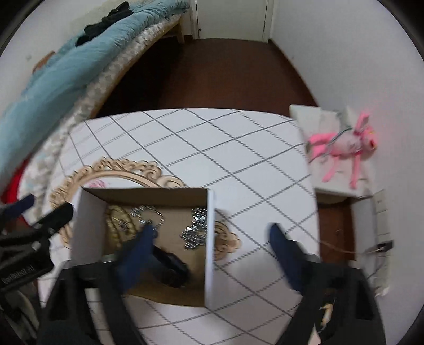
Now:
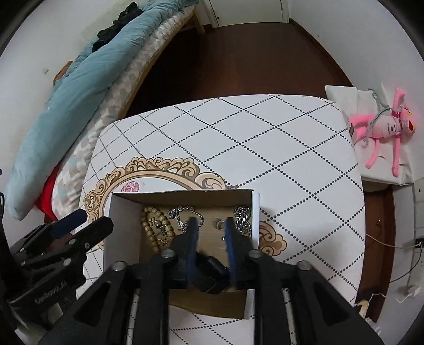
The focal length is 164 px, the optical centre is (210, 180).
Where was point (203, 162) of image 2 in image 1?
[166, 166]
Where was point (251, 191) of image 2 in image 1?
[206, 190]
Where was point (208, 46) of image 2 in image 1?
[184, 57]
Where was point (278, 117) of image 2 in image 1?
[238, 130]
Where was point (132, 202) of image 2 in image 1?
[96, 199]
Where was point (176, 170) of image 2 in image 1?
[140, 172]
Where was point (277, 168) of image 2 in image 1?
[233, 175]
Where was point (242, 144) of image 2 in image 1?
[203, 152]
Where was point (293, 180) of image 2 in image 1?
[246, 185]
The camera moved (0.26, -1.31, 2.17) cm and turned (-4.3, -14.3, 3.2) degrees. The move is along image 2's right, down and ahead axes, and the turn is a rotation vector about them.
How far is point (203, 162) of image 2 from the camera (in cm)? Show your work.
Match in image 1: (166, 166)
Lens distortion: small
With the camera's turn undone = (166, 166) rotated by (4.3, 14.3, -3.2) degrees = (207, 155)
Disparity in y = 155 − 162 = -7 px, too small to triangulate
Estimated depth ≈ 24.4 cm
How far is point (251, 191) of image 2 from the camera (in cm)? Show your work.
Match in image 1: (206, 190)
Lens distortion: small
With the camera's turn undone = (206, 190) rotated by (4.3, 14.3, -3.2) degrees = (248, 177)
Disparity in y = 177 − 191 = -14 px
Pixels from centre = 177 − 180 = -3 px
Depth = (focal length × move down − pixels from centre × move ahead) ÷ disparity = (164 × (-1.31) − (-3) × 2.17) ÷ (-14) = (-214.84 − (-6.51)) ÷ (-14) = -208.33 ÷ (-14) = 14.9 cm
